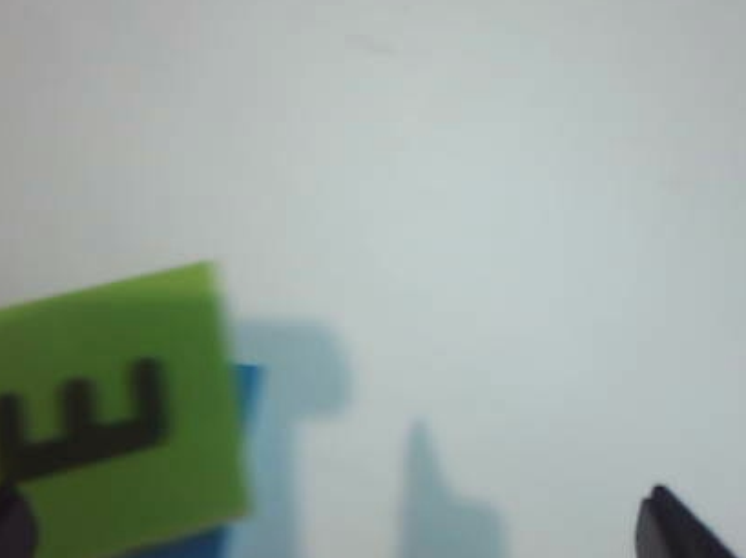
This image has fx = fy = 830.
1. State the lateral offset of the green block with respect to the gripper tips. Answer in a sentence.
Centering the tool tip on the green block calls for a sideways translation of 5.0 cm to the left.
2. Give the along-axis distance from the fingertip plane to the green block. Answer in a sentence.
Measured along the approach axis, the fingertips are short of the green block by 4.6 cm.
